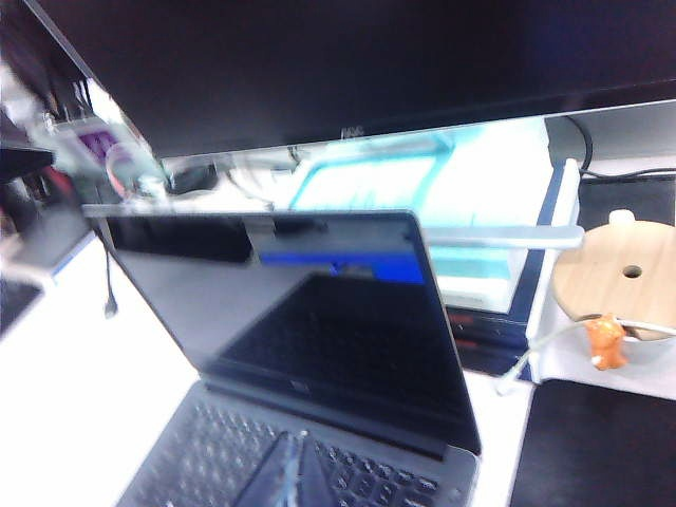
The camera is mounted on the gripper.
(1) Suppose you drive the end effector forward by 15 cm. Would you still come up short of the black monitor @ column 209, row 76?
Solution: yes
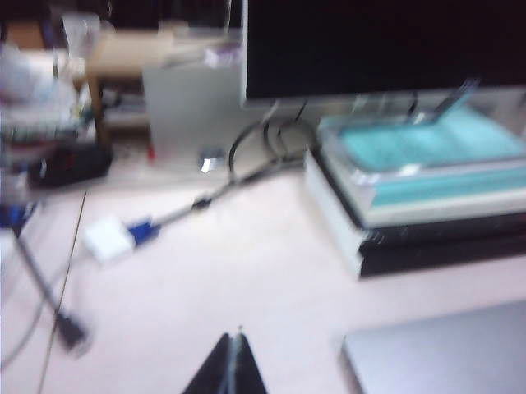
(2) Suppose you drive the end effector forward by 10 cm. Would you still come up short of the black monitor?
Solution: yes
